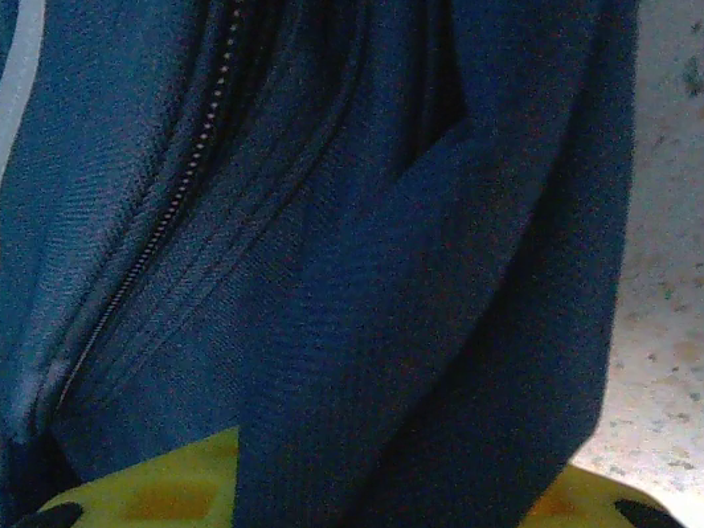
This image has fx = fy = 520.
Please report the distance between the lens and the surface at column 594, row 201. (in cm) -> 6.9 centimeters from the camera.
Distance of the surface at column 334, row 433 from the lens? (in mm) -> Roughly 61 millimeters from the viewpoint.
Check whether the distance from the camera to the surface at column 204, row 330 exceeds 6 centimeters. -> Yes
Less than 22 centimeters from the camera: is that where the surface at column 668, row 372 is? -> Yes
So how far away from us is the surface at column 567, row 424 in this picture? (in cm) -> Approximately 6.7 centimeters.
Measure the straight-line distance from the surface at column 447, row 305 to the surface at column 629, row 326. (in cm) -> Close to 6.0 centimeters.
